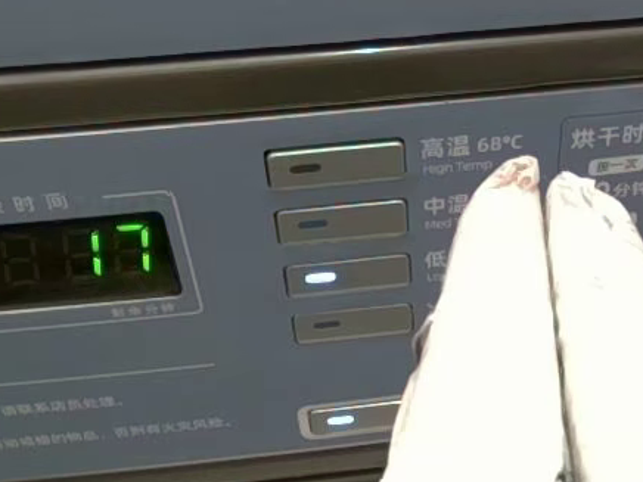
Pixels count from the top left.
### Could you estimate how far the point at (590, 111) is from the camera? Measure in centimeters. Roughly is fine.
23 cm

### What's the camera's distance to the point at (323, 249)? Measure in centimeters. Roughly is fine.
26 cm

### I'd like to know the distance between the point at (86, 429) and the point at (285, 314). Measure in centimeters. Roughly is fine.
8 cm

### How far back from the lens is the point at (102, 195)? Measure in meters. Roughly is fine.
0.24 m

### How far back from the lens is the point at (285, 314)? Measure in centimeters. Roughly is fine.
27 cm

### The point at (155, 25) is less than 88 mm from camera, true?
no

